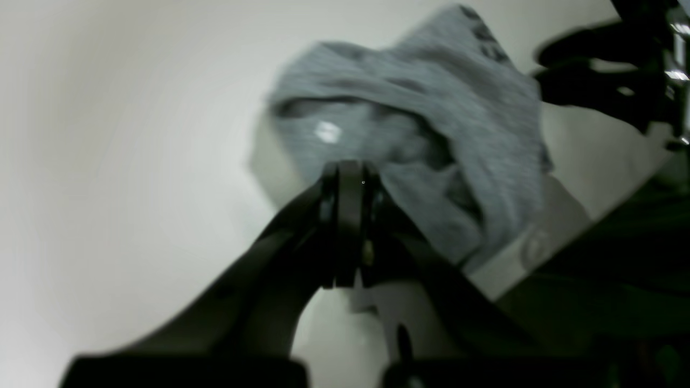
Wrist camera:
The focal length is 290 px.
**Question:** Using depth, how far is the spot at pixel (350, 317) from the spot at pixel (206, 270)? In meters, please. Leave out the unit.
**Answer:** 0.096

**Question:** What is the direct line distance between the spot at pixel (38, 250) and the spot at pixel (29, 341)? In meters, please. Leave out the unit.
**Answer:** 0.045

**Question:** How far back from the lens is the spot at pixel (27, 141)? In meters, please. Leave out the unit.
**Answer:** 0.162

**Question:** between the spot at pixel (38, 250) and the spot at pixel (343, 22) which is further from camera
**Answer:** spot at pixel (343, 22)

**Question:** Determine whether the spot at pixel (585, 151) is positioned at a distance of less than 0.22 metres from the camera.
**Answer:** no

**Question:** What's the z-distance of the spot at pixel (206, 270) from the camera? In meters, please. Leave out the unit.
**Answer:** 0.175

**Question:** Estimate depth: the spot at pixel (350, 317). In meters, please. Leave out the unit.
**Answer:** 0.198

